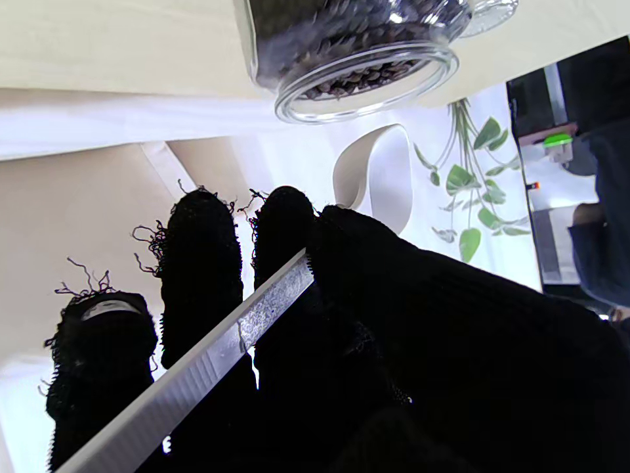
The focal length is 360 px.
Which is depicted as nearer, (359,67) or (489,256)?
(359,67)

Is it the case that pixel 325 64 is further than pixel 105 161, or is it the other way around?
pixel 105 161

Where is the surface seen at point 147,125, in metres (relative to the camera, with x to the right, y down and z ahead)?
(-0.213, -0.141, 0.442)

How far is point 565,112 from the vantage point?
2397mm

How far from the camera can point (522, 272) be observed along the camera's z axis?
1050 mm

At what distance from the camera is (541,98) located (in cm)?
247.8

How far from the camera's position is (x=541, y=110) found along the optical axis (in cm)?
249.0

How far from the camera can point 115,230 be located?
394 mm

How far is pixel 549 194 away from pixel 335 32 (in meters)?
3.264

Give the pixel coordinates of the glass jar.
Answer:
(354, 59)

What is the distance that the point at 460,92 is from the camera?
2.650 ft

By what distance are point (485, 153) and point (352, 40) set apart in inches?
37.68

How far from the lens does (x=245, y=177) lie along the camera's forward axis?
0.521 m

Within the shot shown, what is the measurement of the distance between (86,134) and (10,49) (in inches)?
4.30

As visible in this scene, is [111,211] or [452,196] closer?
[111,211]

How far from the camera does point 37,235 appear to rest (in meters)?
0.348

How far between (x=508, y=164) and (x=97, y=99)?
98.9 centimetres

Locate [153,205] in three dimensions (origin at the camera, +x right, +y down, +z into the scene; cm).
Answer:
(-19.7, -3.7, 42.7)
